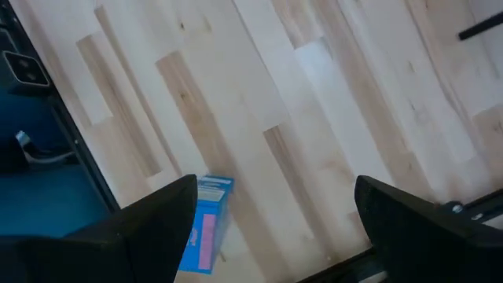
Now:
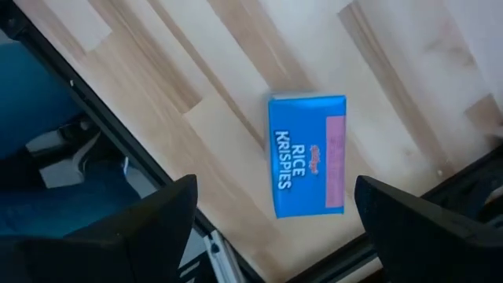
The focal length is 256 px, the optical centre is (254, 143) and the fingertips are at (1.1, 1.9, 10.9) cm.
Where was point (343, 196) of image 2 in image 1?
[209, 262]
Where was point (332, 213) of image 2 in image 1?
[203, 272]
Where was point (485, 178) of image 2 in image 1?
[357, 269]
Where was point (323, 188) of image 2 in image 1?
[197, 255]
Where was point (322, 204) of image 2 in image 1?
[196, 266]
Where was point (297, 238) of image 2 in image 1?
out of view
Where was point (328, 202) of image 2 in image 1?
[200, 265]
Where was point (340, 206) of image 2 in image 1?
[208, 269]
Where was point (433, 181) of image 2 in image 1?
[324, 264]
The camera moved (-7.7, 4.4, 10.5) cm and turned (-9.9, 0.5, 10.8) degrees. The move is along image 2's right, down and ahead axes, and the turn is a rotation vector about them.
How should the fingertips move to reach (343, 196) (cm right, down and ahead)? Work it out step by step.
In image 1: (209, 262)
Lens distortion: small
Corrected for the turn = (209, 262) rotated by (9.9, -0.5, -10.8) degrees = (227, 218)
Disparity in x = 227 - 343 = -116 px
Pixels from centre = 227 - 254 = -27 px
Depth = (focal length * move right - pixels from centre * move ahead) / disparity = (256 * (-7.7) - (-27) * 10.5) / (-116) = (-1971.2 - (-283.5)) / (-116) = -1687.7 / (-116) = 14.5 cm
Right of the camera = (x - centre x) * depth / focal length = (343 - 254) * 14.5 / 256 = 5.0 cm
Down from the camera = (y - centre y) * depth / focal length = (196 - 143) * 14.5 / 256 = 3.0 cm
Offset = (right, down, depth) - fingertips = (5.0, 3.0, 14.5) - (1.1, 1.9, 10.9) = (3.9, 1.1, 3.6) cm
Would the fingertips close on that exact spot? no
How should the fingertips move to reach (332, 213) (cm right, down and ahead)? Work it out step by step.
In image 1: (203, 272)
Lens distortion: small
Corrected for the turn = (203, 272) rotated by (9.9, -0.5, -10.8) degrees = (224, 228)
Disparity in x = 224 - 332 = -108 px
Pixels from centre = 224 - 254 = -30 px
Depth = (focal length * move right - pixels from centre * move ahead) / disparity = (256 * (-7.7) - (-30) * 10.5) / (-108) = (-1971.2 - (-315)) / (-108) = -1656.2 / (-108) = 15.3 cm
Right of the camera = (x - centre x) * depth / focal length = (332 - 254) * 15.3 / 256 = 4.7 cm
Down from the camera = (y - centre y) * depth / focal length = (213 - 143) * 15.3 / 256 = 4.2 cm
Offset = (right, down, depth) - fingertips = (4.7, 4.2, 15.3) - (1.1, 1.9, 10.9) = (3.6, 2.3, 4.4) cm
Would the fingertips close on that exact spot? no
